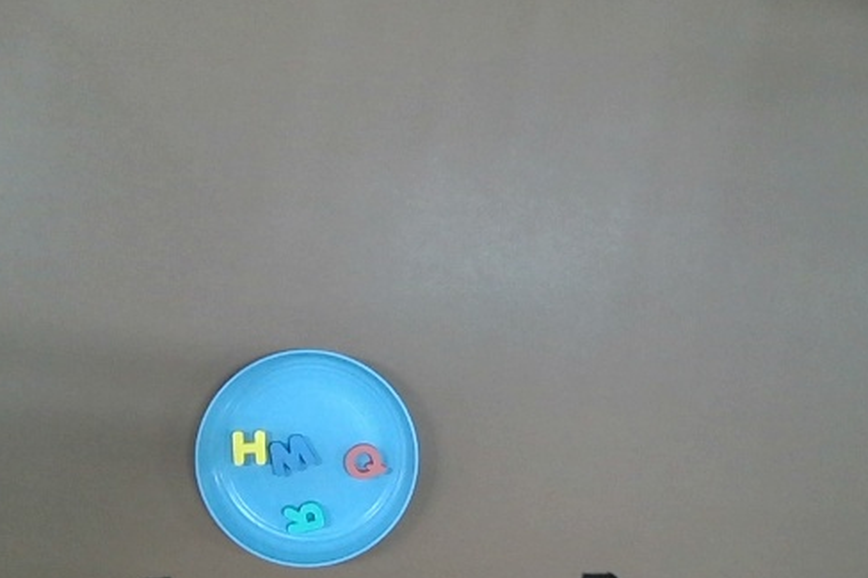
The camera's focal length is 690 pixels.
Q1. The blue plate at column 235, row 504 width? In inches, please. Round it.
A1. Approx. 8 inches

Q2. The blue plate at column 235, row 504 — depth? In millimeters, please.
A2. Approx. 625 millimeters

